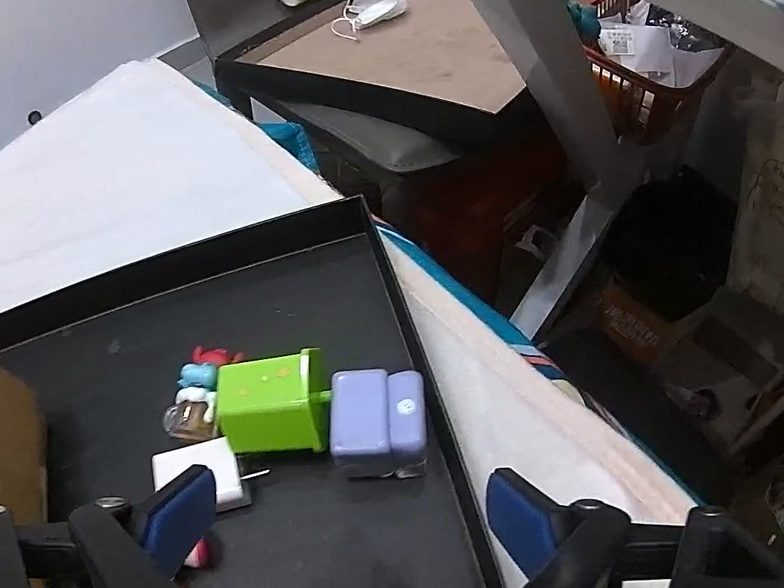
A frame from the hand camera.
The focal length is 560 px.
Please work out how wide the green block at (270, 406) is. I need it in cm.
5.6 cm.

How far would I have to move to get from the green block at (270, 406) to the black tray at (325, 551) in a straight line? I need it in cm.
7.9 cm.

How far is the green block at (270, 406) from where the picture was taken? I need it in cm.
26.3 cm.

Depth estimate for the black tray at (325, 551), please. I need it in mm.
268 mm.

